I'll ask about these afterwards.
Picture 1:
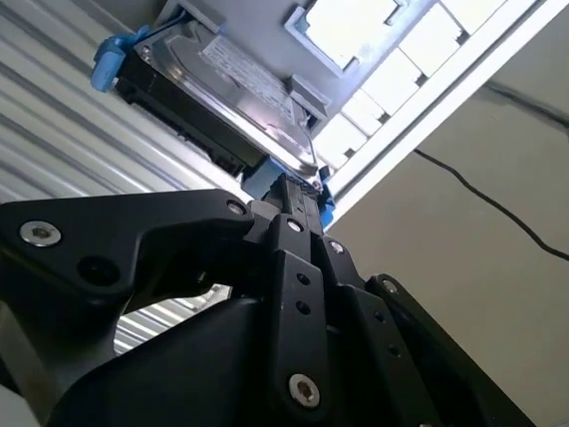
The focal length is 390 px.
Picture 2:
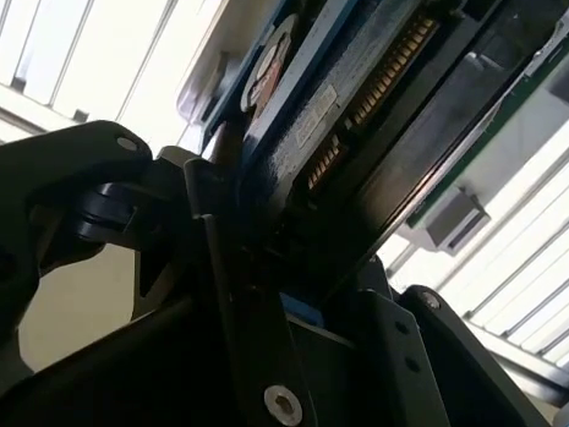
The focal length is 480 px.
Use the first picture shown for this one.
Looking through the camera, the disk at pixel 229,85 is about 18.7 cm away.
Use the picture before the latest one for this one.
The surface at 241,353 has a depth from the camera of 7.2 cm.
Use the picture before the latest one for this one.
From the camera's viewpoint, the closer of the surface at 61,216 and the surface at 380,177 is the surface at 61,216.
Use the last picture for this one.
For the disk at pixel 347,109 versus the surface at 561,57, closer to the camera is the disk at pixel 347,109.
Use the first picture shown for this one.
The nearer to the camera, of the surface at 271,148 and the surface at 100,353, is the surface at 100,353.
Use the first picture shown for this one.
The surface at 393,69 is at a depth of 30.4 cm.
